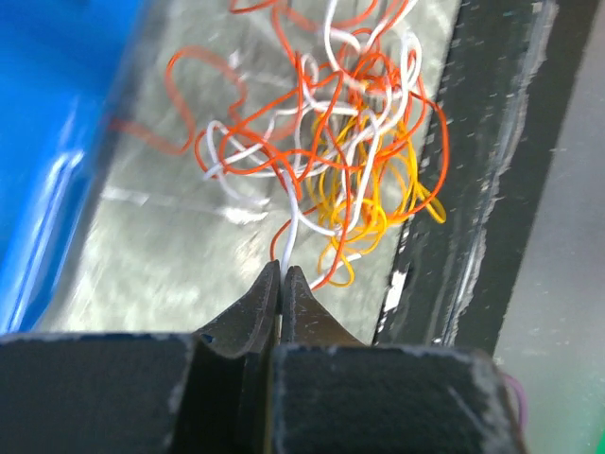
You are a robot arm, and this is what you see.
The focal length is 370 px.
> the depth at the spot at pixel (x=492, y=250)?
about 290 millimeters
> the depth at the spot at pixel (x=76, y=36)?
about 120 millimeters
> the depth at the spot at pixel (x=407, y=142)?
about 245 millimeters
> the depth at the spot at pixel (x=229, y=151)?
about 214 millimeters
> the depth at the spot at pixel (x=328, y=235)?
about 239 millimeters
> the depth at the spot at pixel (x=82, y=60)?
about 125 millimeters
